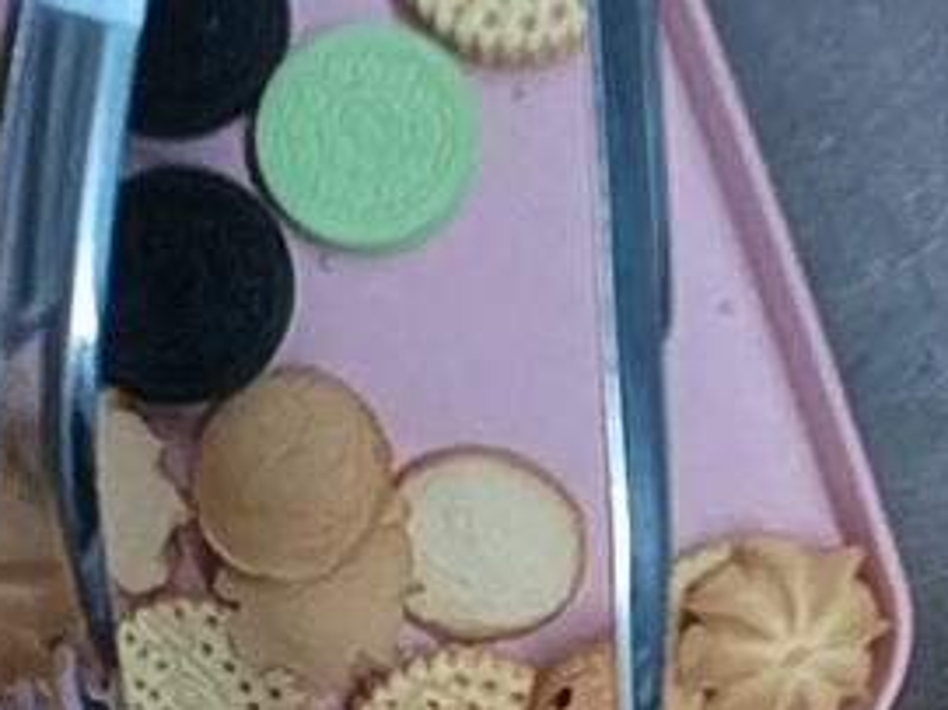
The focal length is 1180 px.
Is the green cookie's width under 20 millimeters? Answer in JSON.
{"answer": false}

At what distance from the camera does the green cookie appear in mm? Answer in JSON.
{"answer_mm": 222}

